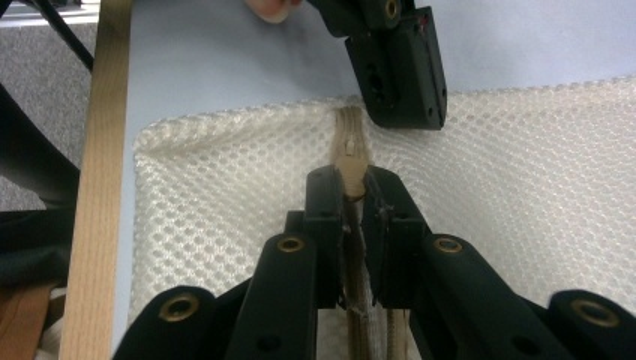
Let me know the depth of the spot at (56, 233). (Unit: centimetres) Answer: 21.3
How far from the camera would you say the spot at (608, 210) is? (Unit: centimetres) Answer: 11.8
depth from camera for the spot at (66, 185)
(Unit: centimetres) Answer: 29.9
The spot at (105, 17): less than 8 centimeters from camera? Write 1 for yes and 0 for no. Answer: 0
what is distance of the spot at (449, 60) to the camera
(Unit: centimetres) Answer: 15.3
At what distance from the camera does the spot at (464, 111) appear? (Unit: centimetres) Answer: 12.9
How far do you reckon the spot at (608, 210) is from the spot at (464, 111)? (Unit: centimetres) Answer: 6.3
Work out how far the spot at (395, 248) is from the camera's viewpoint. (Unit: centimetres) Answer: 7.4
